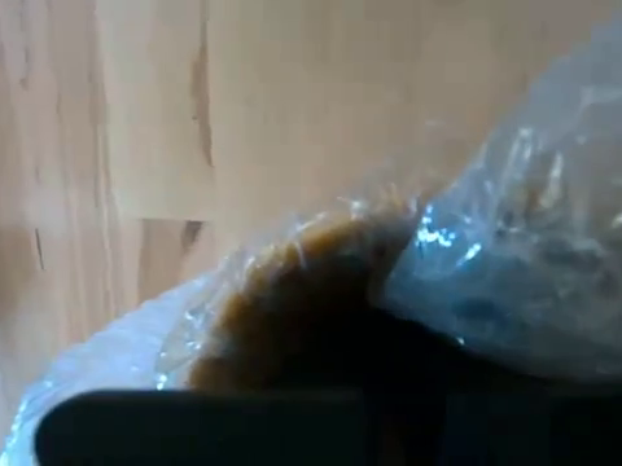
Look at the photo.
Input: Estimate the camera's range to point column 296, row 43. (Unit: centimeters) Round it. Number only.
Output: 14
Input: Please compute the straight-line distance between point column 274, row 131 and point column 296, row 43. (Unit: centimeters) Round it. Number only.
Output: 3
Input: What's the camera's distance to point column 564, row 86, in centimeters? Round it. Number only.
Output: 11
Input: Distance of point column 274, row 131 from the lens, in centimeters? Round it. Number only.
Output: 15
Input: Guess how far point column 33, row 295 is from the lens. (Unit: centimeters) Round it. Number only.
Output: 19
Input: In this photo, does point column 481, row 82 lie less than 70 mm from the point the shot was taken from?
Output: No
